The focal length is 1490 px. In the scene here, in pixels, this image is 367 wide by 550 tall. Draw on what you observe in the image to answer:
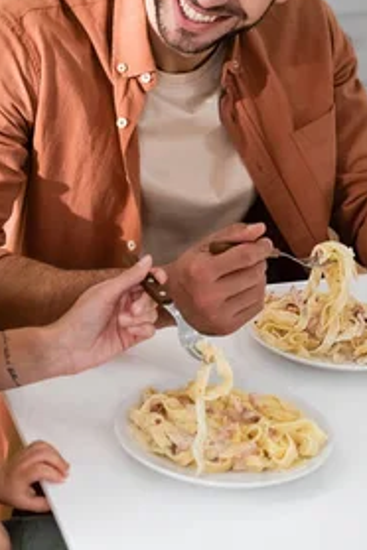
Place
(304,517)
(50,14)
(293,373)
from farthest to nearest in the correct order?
(50,14) > (293,373) > (304,517)

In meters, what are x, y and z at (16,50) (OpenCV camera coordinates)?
(-0.22, -0.29, 1.90)

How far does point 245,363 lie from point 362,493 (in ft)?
0.91

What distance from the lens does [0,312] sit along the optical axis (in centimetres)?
178

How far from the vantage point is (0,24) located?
1.91 m

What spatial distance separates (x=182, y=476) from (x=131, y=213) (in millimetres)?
650

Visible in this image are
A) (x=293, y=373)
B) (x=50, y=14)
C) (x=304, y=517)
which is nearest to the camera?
(x=304, y=517)

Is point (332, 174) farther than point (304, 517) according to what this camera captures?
Yes

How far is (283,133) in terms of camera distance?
2.05 metres

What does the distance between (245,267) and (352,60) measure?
2.21 feet

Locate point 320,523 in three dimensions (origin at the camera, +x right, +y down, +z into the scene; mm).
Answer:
(123, 223, 1359)

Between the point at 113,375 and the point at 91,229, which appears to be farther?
the point at 91,229

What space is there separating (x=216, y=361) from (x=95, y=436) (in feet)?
0.47

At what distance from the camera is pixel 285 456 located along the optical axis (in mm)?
1413

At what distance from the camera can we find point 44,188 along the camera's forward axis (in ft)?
6.41

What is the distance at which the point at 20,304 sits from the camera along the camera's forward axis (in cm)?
177

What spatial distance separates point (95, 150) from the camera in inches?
76.4

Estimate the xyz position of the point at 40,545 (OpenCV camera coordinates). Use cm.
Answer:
(-15, 27, 153)

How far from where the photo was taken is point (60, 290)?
1757mm

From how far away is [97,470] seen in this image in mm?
1422

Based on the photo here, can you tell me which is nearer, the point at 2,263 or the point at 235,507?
the point at 235,507

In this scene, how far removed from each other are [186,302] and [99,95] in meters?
0.43

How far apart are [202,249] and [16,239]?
45 centimetres
